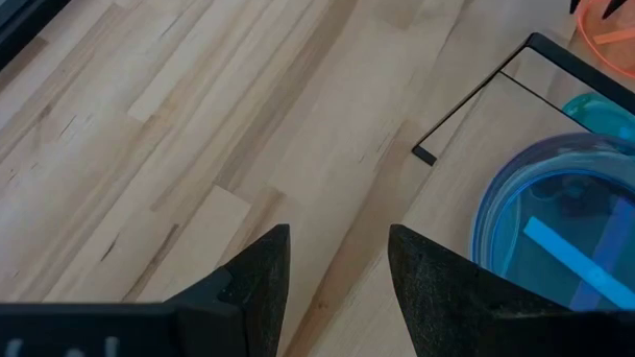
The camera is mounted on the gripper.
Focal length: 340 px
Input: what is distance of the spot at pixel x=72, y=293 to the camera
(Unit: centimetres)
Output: Somewhere near 28.9 cm.
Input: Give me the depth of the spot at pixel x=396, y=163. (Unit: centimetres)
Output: Roughly 35.6 cm.
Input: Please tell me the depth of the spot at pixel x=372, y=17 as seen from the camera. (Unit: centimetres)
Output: It's roughly 40.8 cm from the lens.
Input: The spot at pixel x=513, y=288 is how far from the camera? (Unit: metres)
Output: It's 0.066 m away.
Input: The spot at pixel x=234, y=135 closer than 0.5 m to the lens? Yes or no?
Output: yes
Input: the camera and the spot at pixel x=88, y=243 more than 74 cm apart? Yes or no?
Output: no
